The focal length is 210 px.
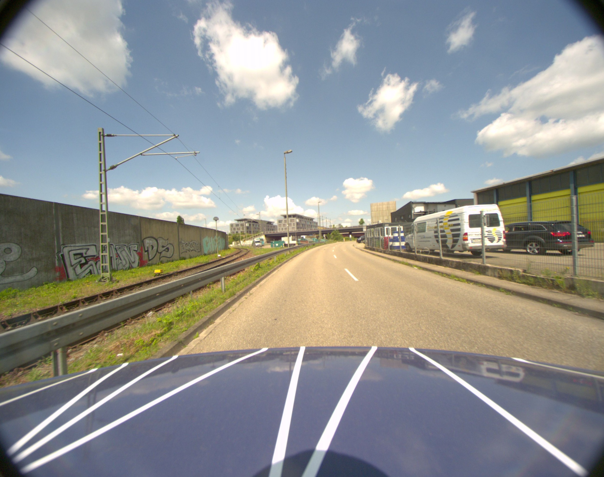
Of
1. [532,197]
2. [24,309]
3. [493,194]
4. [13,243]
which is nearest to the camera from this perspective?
[24,309]

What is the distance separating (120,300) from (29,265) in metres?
5.81

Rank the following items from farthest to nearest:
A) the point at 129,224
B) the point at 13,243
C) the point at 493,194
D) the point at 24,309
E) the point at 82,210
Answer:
the point at 493,194, the point at 129,224, the point at 82,210, the point at 13,243, the point at 24,309

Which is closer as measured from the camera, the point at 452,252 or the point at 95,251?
the point at 452,252

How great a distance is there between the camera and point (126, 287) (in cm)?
1018

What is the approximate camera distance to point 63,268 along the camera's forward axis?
10.7 m

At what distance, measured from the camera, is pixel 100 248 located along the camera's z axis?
506 inches

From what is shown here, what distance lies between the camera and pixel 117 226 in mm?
14249

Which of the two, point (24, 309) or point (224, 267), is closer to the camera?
point (24, 309)

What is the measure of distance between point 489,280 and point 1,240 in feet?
60.3

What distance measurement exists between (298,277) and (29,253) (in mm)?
11856

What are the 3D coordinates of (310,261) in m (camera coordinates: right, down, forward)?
(0.55, 1.50, 15.40)

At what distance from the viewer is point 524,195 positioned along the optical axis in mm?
21131

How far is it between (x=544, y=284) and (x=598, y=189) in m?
20.4

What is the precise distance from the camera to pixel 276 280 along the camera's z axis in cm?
871

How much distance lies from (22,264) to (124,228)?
6167 mm

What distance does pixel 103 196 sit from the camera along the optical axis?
10.4m

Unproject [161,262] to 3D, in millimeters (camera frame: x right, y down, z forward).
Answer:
(-12671, 1892, 18919)

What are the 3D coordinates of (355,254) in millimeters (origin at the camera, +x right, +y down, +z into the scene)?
(4967, 1303, 20182)

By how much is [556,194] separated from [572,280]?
2105 cm

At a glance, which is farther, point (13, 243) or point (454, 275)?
point (13, 243)

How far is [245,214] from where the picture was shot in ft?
138

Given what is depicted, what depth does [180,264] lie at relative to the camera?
61.1ft
